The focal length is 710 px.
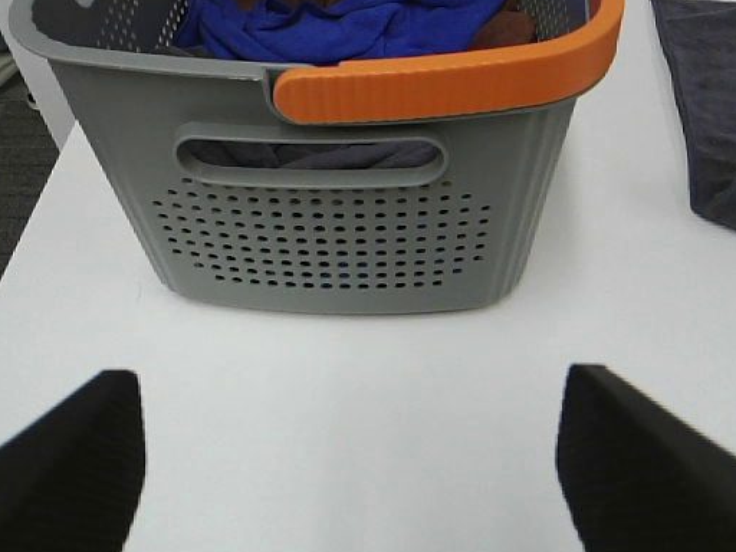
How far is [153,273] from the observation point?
450mm

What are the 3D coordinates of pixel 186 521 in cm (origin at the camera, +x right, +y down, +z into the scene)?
(-9.0, 12.0, 35.7)

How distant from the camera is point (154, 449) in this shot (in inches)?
14.94

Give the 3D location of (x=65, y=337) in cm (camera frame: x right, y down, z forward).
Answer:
(-18.0, 3.6, 42.3)

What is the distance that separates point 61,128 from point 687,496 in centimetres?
60.4

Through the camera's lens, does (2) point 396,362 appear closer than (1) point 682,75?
Yes

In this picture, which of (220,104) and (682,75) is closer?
(220,104)

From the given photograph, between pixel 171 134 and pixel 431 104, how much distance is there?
0.380 feet

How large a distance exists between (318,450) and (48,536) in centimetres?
29.7

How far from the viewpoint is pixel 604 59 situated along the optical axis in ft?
0.931

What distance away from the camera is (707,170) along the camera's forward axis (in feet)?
1.605

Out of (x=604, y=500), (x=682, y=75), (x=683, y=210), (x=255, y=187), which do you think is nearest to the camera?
(x=604, y=500)

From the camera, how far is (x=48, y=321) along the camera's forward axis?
430 mm

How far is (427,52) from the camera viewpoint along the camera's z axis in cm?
50.8

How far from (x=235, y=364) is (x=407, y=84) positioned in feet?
0.682

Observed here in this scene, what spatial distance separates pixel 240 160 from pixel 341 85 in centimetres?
10.8

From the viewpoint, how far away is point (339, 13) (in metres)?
0.539

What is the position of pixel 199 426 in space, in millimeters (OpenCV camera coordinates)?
(-91, 81, 387)

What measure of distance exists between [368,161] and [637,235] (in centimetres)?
19.6

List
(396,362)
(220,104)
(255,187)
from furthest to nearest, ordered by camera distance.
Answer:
(396,362) → (255,187) → (220,104)

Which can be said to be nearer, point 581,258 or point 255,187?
point 255,187

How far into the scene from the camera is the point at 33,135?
1.546 metres

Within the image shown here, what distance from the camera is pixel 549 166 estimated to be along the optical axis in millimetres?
337
